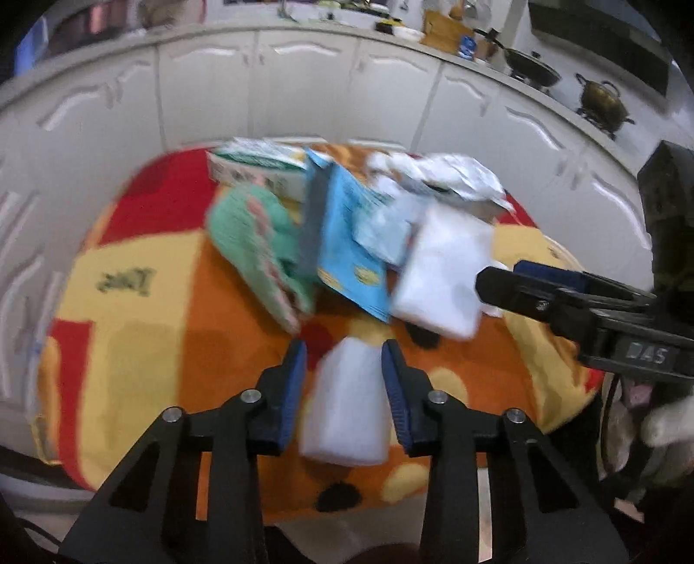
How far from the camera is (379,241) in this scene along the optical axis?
0.551ft

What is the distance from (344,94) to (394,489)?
1.412 metres

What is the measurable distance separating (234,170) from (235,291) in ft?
0.438

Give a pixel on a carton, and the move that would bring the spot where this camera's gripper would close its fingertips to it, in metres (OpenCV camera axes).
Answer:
[256, 167], offset (-0.080, -0.143, 0.093)

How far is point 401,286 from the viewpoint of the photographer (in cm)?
16.6

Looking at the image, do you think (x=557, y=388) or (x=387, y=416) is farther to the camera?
(x=557, y=388)

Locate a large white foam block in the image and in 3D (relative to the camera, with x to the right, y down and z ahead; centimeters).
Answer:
(443, 273), at (6.5, -0.6, 16.5)

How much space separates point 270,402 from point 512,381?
185 millimetres

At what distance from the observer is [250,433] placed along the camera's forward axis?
0.210ft

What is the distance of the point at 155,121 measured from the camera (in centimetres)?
82.1

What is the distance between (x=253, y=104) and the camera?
99.6 cm

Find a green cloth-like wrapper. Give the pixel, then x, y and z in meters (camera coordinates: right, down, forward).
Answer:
[256, 243], at (-0.049, -0.023, 0.144)

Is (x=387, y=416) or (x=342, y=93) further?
(x=342, y=93)

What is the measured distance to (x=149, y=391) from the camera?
122mm

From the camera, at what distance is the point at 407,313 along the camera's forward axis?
0.533ft

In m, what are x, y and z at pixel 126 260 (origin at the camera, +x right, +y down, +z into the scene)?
(-0.186, -0.020, 0.172)

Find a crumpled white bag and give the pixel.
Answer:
(443, 174)

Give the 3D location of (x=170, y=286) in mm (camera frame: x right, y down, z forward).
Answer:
(-128, 2, 168)

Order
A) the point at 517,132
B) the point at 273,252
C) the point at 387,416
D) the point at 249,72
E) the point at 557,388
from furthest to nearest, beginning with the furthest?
the point at 249,72, the point at 517,132, the point at 557,388, the point at 273,252, the point at 387,416

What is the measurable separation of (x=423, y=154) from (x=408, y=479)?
1.541 m

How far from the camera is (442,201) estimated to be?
0.580 feet

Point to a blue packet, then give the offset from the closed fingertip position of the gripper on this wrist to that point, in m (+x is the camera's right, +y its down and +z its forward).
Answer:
(347,243), offset (0.003, -0.060, 0.037)

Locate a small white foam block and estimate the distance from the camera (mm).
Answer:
[347,412], 97 mm
